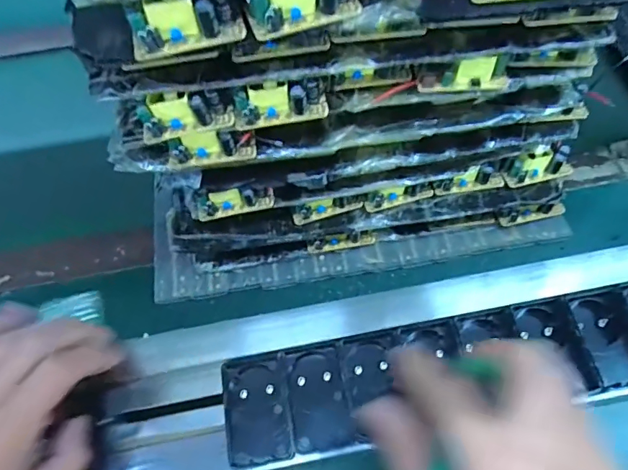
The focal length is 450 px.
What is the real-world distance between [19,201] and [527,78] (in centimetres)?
56.6

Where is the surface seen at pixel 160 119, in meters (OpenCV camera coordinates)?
(-0.102, -0.076, 0.311)

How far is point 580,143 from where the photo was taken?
0.48 metres

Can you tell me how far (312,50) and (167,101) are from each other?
0.331 ft

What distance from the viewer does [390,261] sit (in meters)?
0.42

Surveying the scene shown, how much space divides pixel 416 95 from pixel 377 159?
2.43 inches

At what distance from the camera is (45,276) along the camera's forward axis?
1.449ft

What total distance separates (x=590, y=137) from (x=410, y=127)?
26.3 cm

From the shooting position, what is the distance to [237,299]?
428mm

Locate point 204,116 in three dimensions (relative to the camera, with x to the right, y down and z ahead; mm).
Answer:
(-73, -78, 308)

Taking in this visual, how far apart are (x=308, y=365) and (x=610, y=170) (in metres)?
0.39

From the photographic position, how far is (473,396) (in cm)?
21.0

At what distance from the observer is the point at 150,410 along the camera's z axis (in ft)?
1.05

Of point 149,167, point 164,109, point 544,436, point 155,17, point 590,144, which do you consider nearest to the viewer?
point 544,436

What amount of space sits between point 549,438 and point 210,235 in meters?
0.31

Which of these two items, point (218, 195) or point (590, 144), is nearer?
point (218, 195)

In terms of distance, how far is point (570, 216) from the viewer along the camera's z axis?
445mm

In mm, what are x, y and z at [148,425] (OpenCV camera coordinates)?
(-121, 140, 318)

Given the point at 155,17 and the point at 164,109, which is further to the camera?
the point at 164,109

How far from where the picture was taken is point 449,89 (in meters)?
0.32

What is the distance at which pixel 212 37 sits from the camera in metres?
0.27

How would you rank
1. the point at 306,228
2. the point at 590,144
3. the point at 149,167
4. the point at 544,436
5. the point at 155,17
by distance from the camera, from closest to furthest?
the point at 544,436, the point at 155,17, the point at 149,167, the point at 306,228, the point at 590,144
